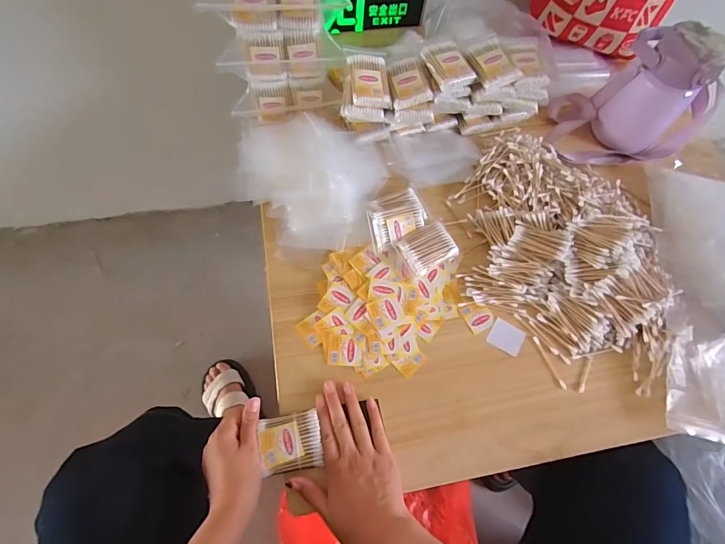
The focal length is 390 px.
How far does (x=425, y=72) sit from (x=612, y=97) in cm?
31.8

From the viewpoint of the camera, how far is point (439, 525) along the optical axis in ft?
2.355

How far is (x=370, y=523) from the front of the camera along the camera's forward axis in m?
0.376

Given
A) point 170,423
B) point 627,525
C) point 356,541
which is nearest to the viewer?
point 356,541

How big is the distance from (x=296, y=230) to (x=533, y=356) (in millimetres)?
365

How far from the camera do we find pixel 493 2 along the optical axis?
0.681 m

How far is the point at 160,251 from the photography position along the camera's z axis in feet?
3.581

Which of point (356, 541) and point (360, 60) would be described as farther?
point (360, 60)

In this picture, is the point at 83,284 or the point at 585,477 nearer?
the point at 585,477

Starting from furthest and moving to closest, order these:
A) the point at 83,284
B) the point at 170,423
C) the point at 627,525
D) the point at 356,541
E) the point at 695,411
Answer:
1. the point at 83,284
2. the point at 170,423
3. the point at 695,411
4. the point at 627,525
5. the point at 356,541

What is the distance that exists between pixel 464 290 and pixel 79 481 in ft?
1.667

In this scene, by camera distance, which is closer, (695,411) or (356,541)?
(356,541)

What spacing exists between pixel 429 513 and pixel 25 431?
3.072 ft

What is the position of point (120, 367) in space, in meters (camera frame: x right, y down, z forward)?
(-0.603, 0.237, 0.971)

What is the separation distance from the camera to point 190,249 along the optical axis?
3.597 feet

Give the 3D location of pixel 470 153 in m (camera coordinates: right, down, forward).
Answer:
(0.173, -0.189, 0.623)

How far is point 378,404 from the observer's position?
1.561ft

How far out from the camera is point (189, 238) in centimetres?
110.7

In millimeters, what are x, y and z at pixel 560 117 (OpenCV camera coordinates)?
(339, -264, 665)

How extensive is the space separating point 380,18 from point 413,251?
0.502 metres

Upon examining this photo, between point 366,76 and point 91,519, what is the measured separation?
0.632 meters

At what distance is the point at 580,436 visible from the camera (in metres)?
0.467

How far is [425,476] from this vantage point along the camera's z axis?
442 millimetres
